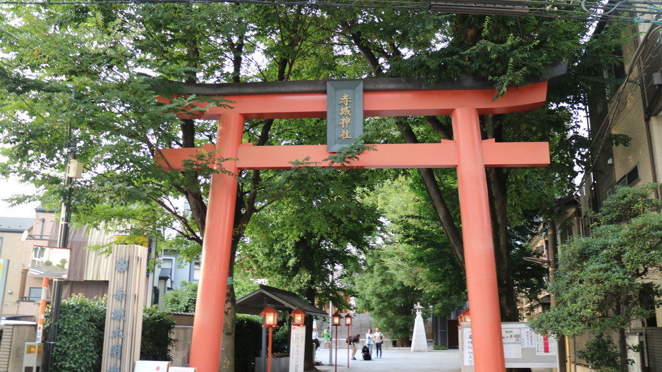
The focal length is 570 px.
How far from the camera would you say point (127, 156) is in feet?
34.8

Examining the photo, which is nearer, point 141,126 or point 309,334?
point 141,126

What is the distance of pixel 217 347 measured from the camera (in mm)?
11188

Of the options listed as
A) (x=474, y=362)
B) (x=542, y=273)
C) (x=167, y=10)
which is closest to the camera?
(x=474, y=362)

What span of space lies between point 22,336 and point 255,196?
20.5 feet

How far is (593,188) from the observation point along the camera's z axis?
18422 millimetres

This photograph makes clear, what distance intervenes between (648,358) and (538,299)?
906cm

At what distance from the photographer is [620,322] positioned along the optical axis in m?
9.27

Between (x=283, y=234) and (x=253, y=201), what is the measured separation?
186 inches

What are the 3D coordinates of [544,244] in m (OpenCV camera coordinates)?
(10.35, 2.83, 27.75)

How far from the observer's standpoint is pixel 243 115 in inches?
484

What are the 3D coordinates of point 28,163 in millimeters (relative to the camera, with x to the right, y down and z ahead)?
(-6062, -447, 11492)

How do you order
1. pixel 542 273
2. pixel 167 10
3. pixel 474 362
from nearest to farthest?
pixel 474 362 → pixel 167 10 → pixel 542 273

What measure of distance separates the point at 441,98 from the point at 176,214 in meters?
7.38

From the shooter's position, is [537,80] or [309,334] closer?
[537,80]

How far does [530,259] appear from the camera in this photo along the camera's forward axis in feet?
64.4

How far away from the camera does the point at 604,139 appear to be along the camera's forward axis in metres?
13.8

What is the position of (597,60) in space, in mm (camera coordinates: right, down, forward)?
(6319, -2980, 13578)

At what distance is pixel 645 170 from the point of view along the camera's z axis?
43.8 feet

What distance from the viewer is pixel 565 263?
10133 millimetres

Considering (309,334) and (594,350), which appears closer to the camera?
(594,350)

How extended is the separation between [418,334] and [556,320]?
102ft

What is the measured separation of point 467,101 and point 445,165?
58.0 inches
